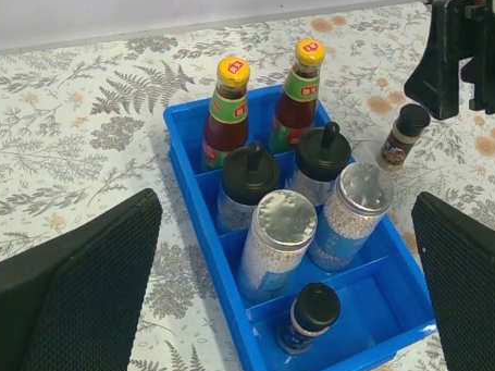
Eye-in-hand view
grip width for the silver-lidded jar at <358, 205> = 2.2in
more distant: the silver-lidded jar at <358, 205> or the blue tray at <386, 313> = The blue tray
